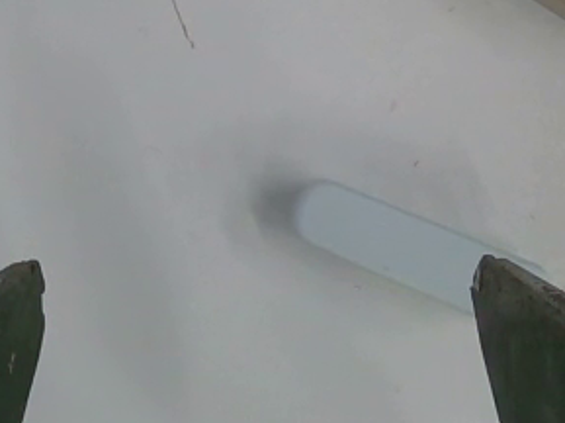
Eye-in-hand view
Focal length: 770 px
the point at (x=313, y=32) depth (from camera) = 34 centimetres
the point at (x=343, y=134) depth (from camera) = 34 centimetres
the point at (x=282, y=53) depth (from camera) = 34 centimetres
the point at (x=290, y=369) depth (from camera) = 34 centimetres
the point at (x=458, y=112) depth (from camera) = 34 centimetres
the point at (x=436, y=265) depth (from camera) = 30 centimetres
